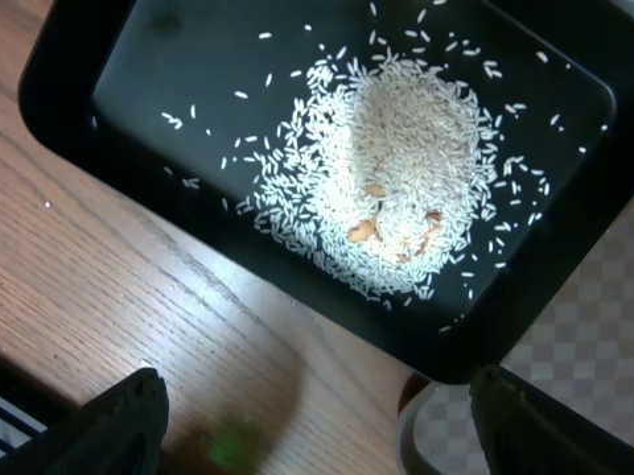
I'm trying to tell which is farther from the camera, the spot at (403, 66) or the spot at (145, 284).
The spot at (145, 284)
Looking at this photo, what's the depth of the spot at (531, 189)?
237 millimeters
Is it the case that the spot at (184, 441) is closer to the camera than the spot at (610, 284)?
No
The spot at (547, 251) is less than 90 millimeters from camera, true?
No
